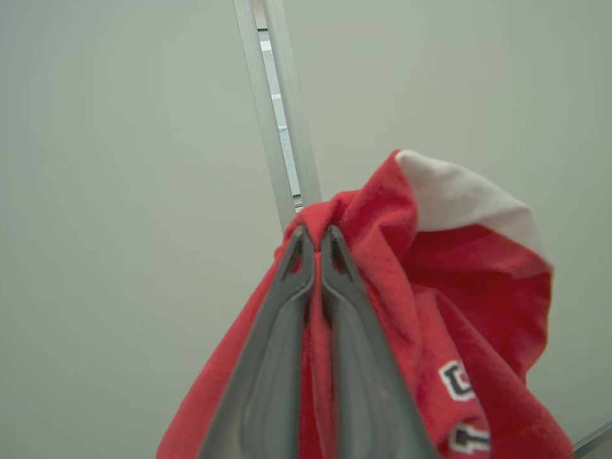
Camera distance of the spot at [153, 268], in inches? Reply in plain English. About 19.7 in from the camera.
Which is nearer to us in this shot, the spot at [440, 147] or the spot at [67, 74]? Reply in plain English. It's the spot at [67, 74].
Give the depth of the spot at [55, 364] relative to the camera. In inches, please. Reply in plain English. 18.4 in.
how far away is the spot at [55, 364] from the spot at [2, 60]
In inches, please. Reply in plain English. I get 18.8 in.
From this vantage point, how far off is the spot at [101, 197], in inches? Reply in plain English. The camera is 19.0 in from the spot at [101, 197].
For this image, determine the depth of the spot at [37, 45]. In inches, please. Reply in plain English. I'd say 17.8 in.
Determine the distance from the spot at [37, 45] to the spot at [101, 197]. In inches, please. Reply in plain English. Looks like 10.2 in.
Tell me the distance from the viewpoint to the spot at [2, 60]. In inches, please. Reply in plain English. Looks like 17.4 in.
